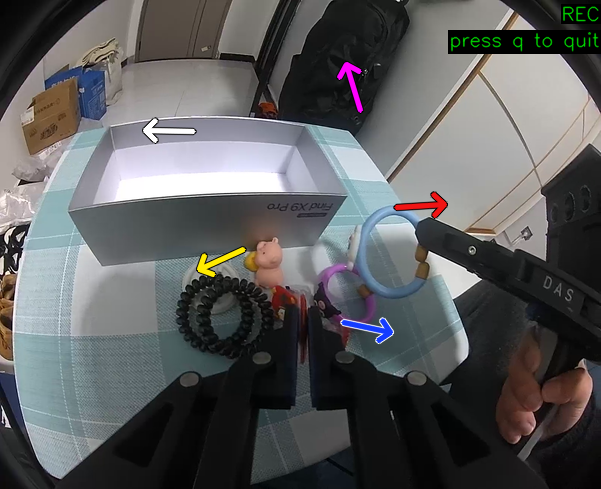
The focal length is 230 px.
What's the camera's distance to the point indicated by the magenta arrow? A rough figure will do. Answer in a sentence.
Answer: I'd estimate 0.34 metres.
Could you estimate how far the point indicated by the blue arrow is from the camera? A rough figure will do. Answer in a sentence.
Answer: The camera is 0.18 metres from the point indicated by the blue arrow.
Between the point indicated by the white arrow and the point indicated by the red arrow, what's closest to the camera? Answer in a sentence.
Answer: That's the point indicated by the white arrow.
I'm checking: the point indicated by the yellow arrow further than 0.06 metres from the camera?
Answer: Yes.
